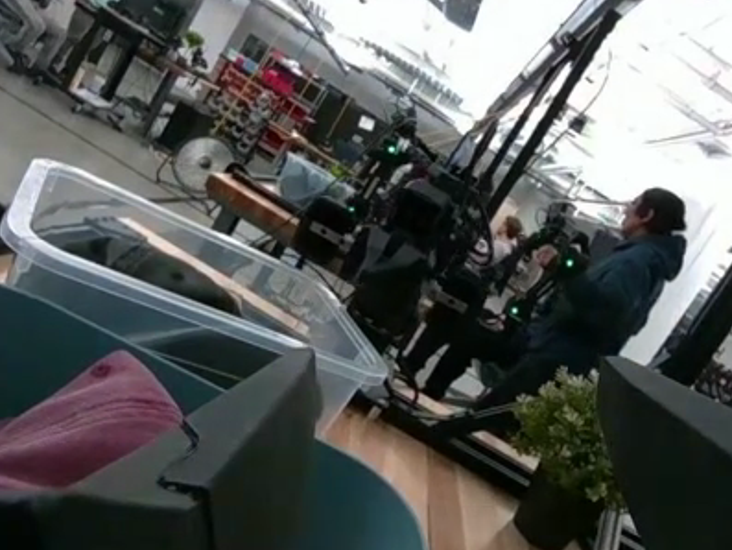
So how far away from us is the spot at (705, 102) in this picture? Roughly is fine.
151 in
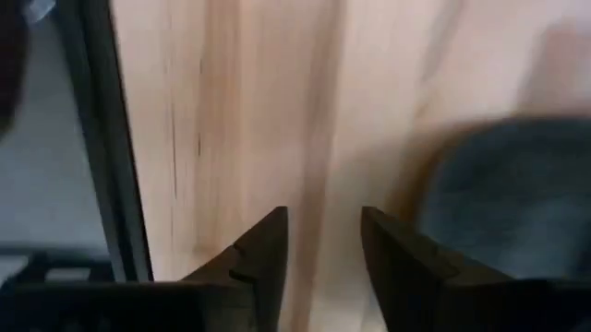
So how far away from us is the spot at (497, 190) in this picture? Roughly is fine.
5 in
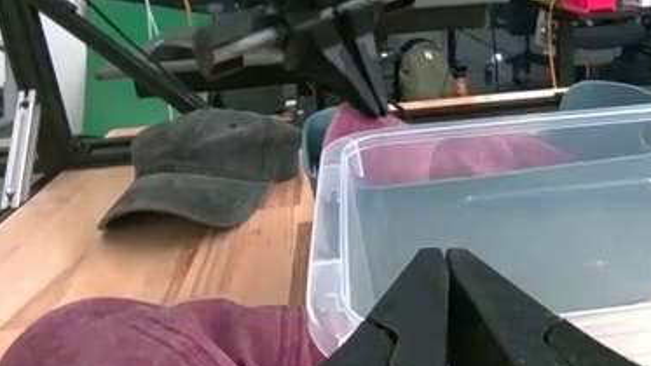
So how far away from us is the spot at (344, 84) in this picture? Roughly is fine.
16 in
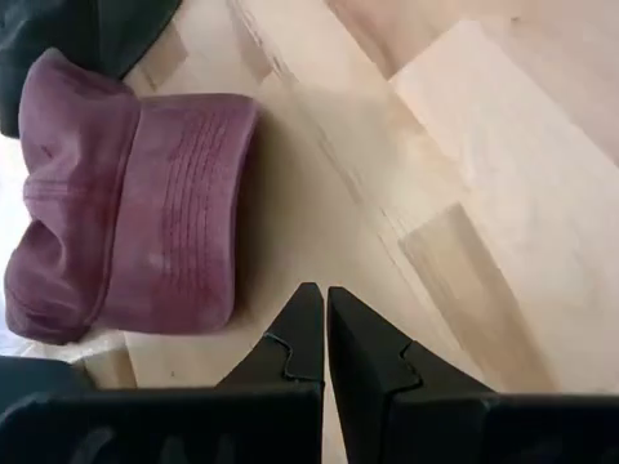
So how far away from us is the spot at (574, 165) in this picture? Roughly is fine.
6 in
